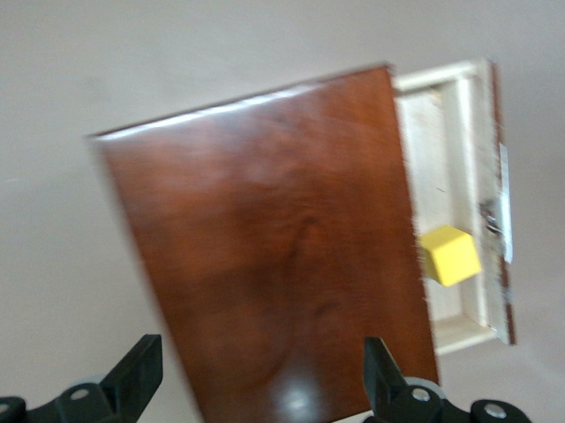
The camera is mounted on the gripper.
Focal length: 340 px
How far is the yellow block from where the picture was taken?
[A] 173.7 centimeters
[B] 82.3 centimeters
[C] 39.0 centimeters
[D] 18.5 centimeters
[C] 39.0 centimeters
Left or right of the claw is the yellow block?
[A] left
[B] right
[B] right
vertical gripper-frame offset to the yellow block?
Up by 0.2 centimeters.
